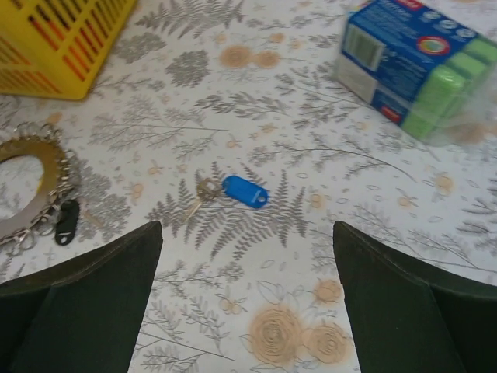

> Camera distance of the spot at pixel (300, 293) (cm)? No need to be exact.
Roughly 25 cm
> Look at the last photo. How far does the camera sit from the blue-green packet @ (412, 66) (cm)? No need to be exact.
Roughly 25 cm
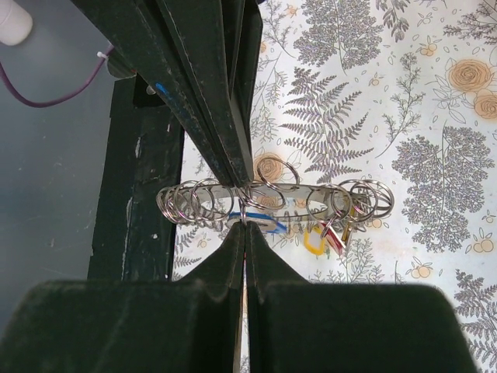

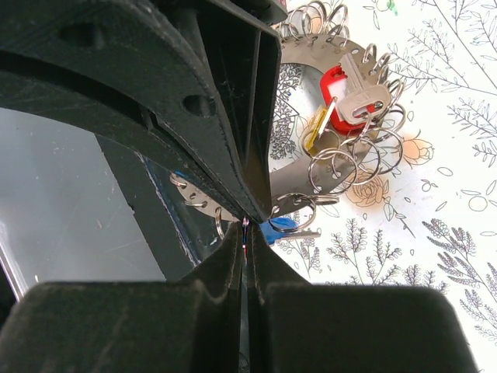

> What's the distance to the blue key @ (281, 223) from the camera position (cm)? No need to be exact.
Roughly 17 cm
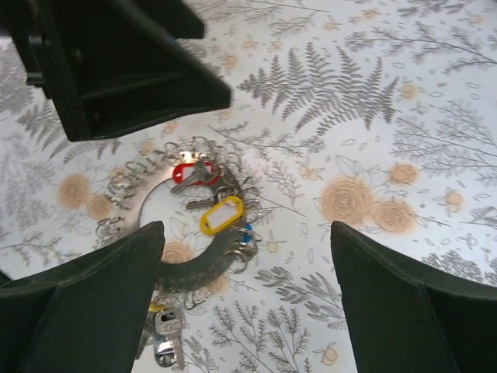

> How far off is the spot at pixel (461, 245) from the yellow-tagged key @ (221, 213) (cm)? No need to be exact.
Roughly 21 cm
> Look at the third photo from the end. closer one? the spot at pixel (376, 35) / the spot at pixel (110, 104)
The spot at pixel (376, 35)
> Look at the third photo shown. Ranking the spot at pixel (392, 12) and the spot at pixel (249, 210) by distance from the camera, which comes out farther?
The spot at pixel (392, 12)
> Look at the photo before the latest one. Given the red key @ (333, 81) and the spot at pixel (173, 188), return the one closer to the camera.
The red key @ (333, 81)
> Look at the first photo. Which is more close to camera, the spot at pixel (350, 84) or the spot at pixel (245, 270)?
The spot at pixel (245, 270)
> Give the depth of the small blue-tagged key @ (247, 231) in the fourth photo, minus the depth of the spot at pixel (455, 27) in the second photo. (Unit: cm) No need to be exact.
-5 cm
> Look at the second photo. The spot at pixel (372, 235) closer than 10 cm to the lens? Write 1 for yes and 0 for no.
0
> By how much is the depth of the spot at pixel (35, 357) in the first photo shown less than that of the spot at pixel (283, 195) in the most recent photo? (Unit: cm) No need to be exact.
22 cm
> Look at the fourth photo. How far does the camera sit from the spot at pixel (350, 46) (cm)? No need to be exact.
Roughly 31 cm
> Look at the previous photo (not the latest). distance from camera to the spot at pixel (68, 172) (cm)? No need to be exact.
Roughly 41 cm
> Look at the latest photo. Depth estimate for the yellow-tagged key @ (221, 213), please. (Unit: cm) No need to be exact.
Roughly 29 cm
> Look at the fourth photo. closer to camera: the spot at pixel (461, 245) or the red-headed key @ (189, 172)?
The spot at pixel (461, 245)
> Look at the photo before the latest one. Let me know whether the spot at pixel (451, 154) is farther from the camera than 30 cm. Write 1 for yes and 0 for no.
0
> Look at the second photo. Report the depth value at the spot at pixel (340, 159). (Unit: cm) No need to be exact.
Roughly 34 cm
